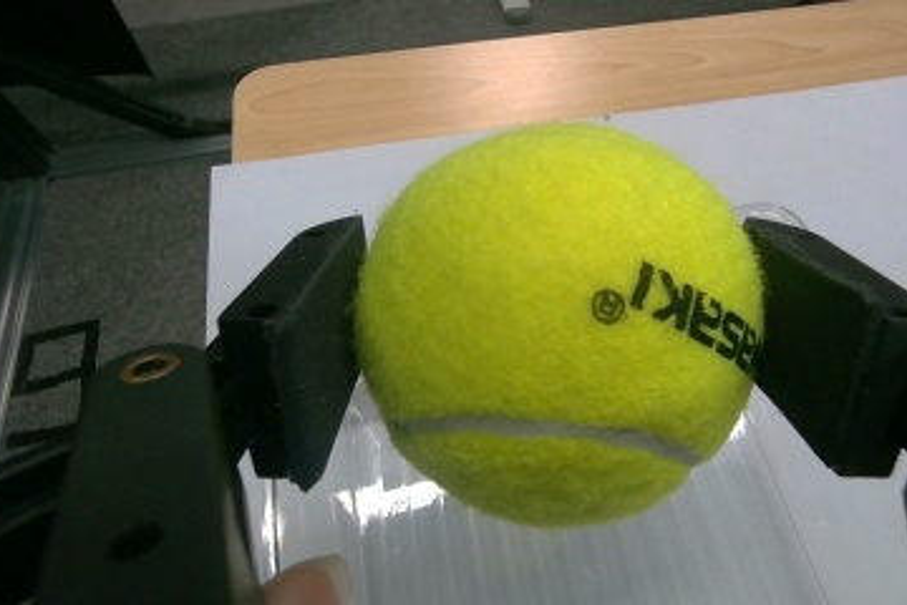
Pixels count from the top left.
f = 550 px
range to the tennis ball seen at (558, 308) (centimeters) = 7.7
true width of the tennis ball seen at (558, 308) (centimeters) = 6.8
